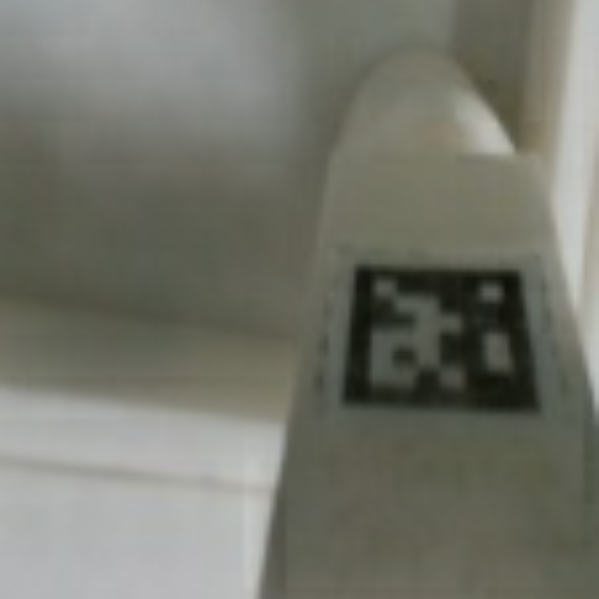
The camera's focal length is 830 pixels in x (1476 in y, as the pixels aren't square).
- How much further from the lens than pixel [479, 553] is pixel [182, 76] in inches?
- Around 3.7 inches, I think.
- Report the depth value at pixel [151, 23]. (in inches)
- Around 6.3 inches.
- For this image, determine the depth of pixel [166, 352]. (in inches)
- It's roughly 6.0 inches from the lens.
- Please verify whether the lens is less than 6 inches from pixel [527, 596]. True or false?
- True.
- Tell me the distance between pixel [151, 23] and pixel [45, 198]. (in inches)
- It comes to 1.1 inches.
